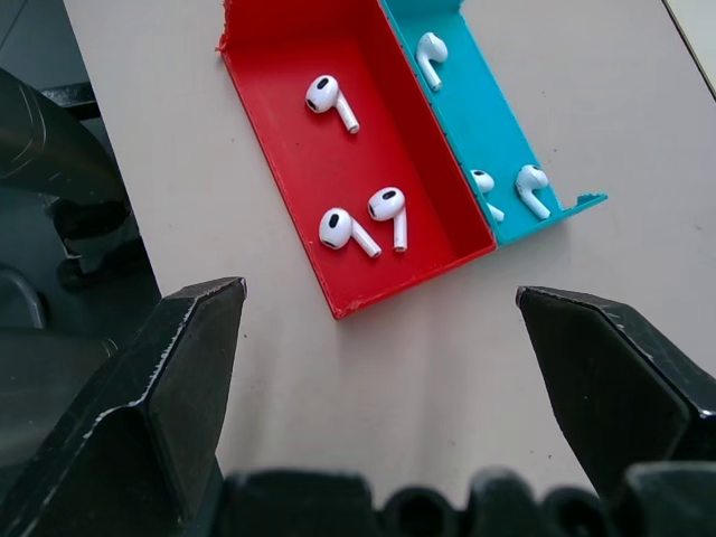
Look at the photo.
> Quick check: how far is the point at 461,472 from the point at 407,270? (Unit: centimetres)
9.5
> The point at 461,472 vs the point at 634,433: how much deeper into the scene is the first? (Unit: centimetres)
13.0
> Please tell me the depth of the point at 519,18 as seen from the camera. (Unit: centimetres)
27.7
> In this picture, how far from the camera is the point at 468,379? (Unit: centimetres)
20.6
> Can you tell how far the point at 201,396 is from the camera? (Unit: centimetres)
7.2
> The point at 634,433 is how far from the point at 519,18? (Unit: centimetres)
28.8
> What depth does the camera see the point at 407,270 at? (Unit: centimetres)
21.5
